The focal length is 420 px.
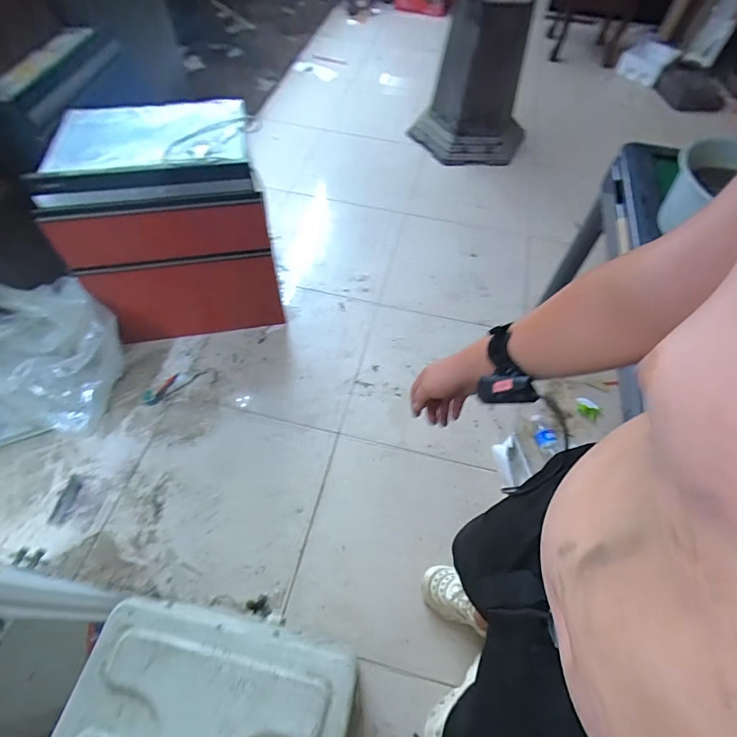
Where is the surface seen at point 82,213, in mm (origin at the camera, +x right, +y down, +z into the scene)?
(-772, -417, 1145)

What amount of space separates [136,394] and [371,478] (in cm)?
83.9

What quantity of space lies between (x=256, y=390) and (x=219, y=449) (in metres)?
0.237

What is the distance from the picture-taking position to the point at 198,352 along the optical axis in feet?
5.021

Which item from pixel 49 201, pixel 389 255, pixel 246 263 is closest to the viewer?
pixel 49 201

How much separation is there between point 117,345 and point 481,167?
177.7 cm

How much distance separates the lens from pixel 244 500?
1.284m

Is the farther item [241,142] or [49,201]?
[241,142]

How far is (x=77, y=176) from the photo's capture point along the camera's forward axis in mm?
1061

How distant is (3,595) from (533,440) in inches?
52.04

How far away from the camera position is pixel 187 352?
1529 mm

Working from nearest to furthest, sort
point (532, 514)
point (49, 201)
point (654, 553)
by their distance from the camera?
1. point (654, 553)
2. point (532, 514)
3. point (49, 201)

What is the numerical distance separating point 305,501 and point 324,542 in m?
0.144

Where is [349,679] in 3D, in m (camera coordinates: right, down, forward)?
(-0.024, 0.386, 0.526)

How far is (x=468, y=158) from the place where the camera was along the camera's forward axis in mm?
2029

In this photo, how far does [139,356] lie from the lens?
60.36 inches

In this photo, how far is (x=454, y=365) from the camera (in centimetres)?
58.6

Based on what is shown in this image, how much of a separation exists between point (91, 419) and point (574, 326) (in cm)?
142.5

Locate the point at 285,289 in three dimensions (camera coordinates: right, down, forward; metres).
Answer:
(-0.333, -0.317, 1.697)

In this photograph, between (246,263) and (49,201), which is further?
(246,263)

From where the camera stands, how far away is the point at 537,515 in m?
0.463

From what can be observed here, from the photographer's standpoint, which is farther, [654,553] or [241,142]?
[241,142]

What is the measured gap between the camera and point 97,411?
4.405 ft
